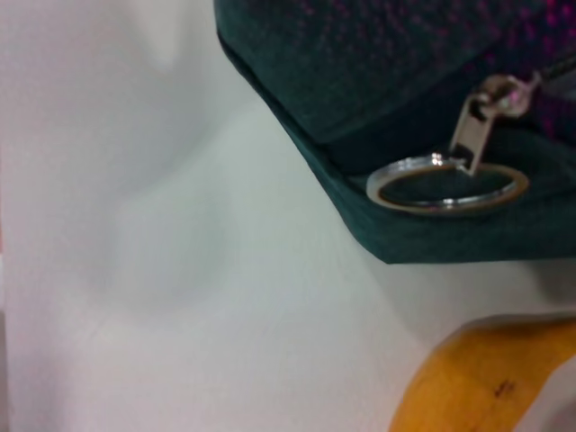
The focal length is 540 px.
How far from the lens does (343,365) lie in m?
0.214

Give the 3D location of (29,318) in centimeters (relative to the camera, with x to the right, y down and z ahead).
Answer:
(-10.7, 4.0, 22.3)

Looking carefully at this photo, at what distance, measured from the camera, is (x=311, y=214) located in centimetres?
22.3

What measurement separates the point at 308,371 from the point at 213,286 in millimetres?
51

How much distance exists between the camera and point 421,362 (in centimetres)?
21.3

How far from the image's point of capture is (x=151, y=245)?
0.225 m

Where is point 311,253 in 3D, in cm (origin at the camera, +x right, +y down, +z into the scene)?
(0.7, 1.4, 22.1)

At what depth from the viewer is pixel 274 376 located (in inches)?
8.46

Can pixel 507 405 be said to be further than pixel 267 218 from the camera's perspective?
No

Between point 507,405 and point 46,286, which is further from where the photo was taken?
point 46,286

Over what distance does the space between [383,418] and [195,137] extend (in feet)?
0.446

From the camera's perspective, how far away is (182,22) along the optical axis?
24.0cm

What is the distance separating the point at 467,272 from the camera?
0.219 m

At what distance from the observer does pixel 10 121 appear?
237 mm

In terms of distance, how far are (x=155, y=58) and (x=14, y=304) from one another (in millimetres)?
118

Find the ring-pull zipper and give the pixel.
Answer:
[447, 184]

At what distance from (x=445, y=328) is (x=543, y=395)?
4.0cm
